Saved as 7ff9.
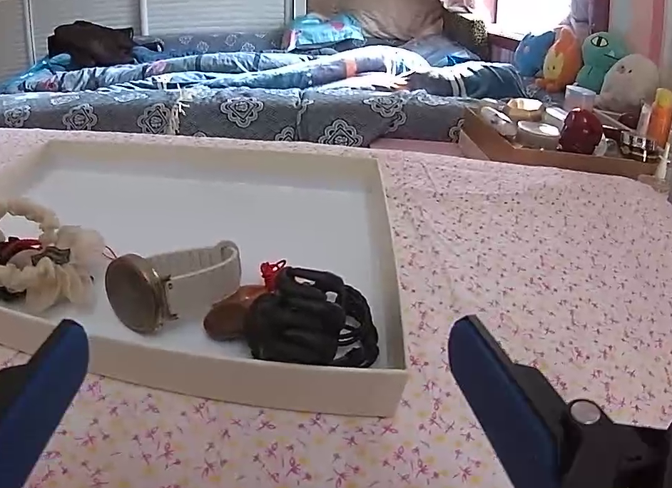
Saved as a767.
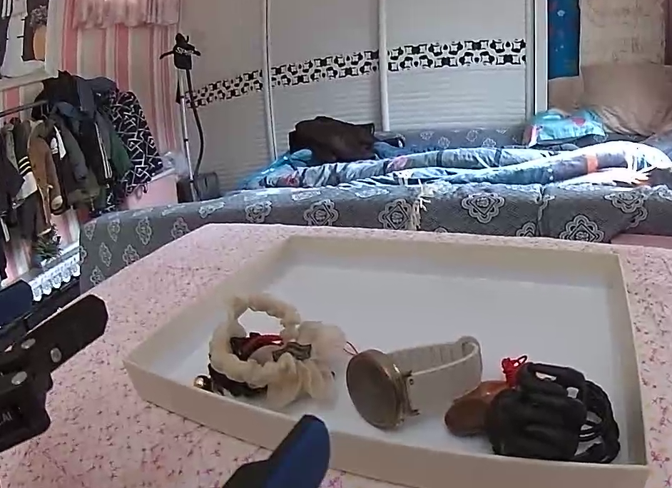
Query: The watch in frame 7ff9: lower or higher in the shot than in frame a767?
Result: higher
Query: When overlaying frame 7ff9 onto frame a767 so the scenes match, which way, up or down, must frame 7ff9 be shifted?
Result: down
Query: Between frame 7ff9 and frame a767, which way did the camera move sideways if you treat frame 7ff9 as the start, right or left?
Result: left
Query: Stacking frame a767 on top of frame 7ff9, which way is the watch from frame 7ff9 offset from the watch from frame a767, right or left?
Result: left
